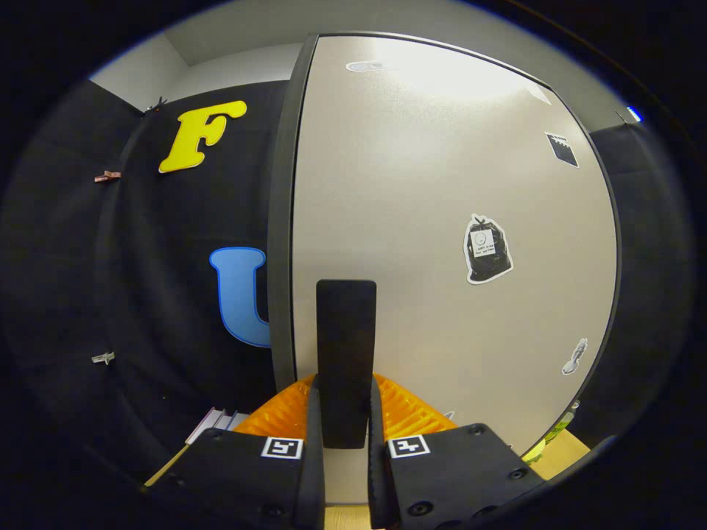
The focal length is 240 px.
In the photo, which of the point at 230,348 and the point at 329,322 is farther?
the point at 230,348

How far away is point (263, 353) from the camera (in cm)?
59.3

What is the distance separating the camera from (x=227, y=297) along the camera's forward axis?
571 millimetres

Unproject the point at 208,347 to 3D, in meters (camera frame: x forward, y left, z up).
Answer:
(0.568, 0.417, -0.271)

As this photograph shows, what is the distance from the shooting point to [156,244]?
1.773ft

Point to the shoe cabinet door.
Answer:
(450, 191)

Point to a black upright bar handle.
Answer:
(346, 323)

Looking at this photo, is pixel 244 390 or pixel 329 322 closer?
pixel 329 322

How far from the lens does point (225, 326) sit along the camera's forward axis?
0.575 m

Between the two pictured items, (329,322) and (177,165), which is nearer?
(329,322)

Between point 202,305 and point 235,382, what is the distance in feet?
0.919

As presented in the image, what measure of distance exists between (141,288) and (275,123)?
2.308ft

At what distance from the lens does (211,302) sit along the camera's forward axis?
57.5cm

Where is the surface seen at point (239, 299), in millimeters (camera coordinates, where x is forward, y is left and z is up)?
(575, 296, -103)

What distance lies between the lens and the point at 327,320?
111 mm

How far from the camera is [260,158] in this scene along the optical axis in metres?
0.574

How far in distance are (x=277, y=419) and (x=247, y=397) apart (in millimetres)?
687

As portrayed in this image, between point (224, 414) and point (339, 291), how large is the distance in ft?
1.398

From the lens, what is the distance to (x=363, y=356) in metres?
0.111
